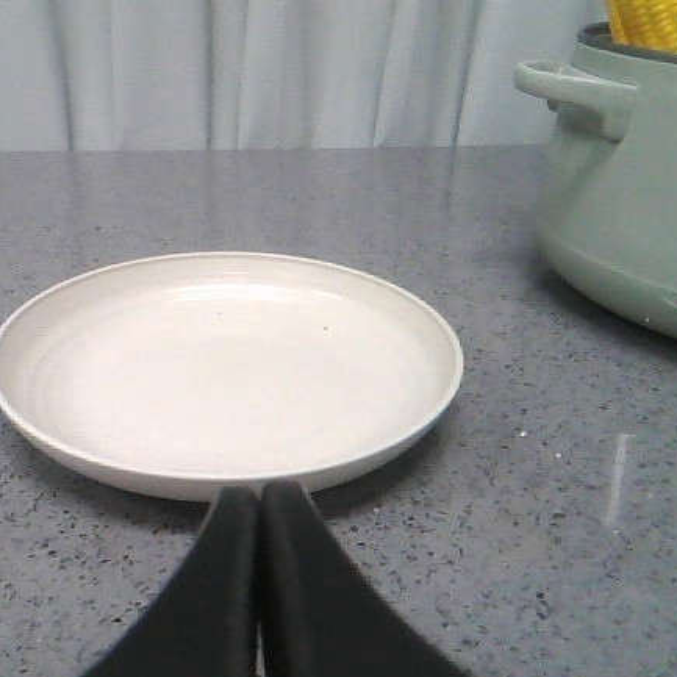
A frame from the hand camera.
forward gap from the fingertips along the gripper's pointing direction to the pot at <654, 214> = 9.5 inches
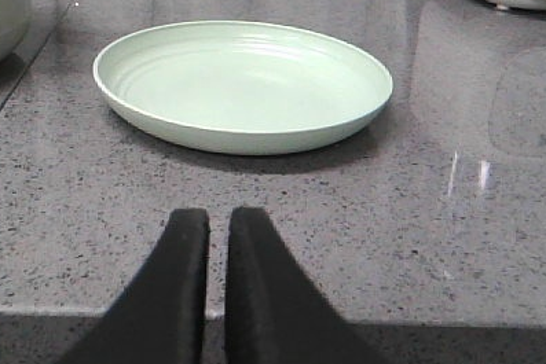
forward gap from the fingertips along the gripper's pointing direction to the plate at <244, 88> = 13.6 inches
